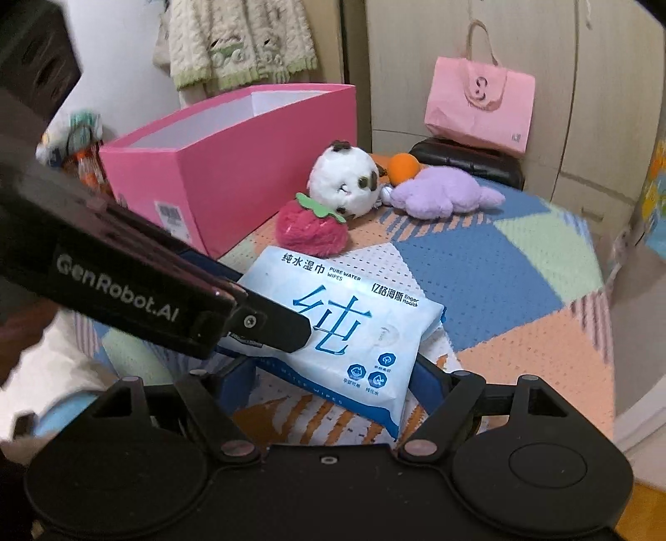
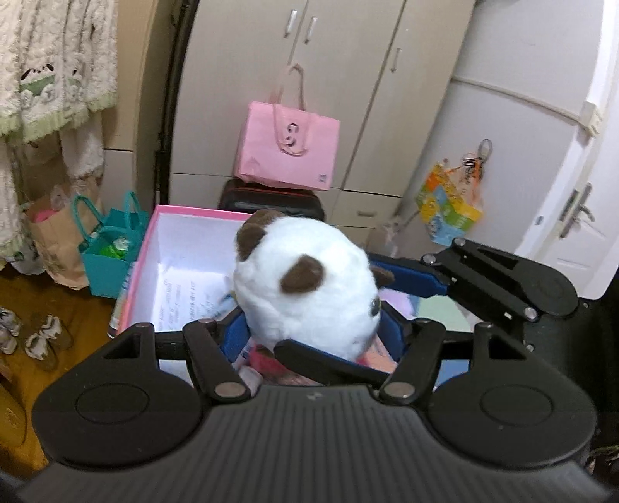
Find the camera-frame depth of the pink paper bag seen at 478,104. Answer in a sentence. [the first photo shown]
The range from the camera to the pink paper bag seen at 478,104 is 27.7 inches.
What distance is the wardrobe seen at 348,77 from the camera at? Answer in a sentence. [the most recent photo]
The z-distance from the camera to the wardrobe seen at 348,77 is 36.7 inches.
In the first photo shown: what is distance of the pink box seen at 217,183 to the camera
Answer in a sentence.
Seen from the camera, the pink box seen at 217,183 lies at a depth of 9.4 inches.
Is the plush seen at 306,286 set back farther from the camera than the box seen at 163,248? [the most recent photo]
No
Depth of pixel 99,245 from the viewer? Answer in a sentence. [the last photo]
The distance between the camera and pixel 99,245 comes out to 31.2 inches.
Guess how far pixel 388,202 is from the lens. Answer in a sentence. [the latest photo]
Looking through the camera, pixel 388,202 is about 53.8 inches away.
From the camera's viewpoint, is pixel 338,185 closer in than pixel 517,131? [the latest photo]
No
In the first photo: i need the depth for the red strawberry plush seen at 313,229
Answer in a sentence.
The red strawberry plush seen at 313,229 sits 9.5 inches from the camera.
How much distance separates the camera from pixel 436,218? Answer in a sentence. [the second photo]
Pixel 436,218 lies at roughly 39.4 inches from the camera.
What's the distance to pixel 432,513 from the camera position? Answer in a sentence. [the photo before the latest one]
Pixel 432,513 is at a depth of 1.5 inches.
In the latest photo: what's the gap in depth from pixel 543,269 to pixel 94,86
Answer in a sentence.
The depth offset of pixel 94,86 relative to pixel 543,269 is 18.9 inches.
